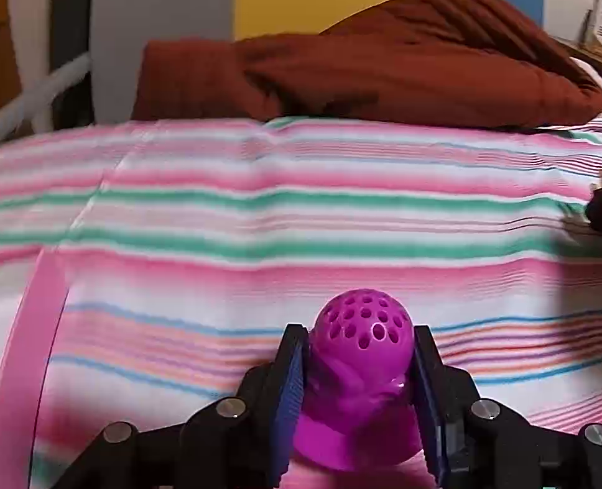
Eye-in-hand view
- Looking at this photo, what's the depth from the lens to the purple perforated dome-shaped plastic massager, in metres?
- Depth: 0.092 m.
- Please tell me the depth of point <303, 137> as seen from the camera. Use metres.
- The depth is 0.302 m.
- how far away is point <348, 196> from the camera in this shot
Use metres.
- I'd estimate 0.238 m.
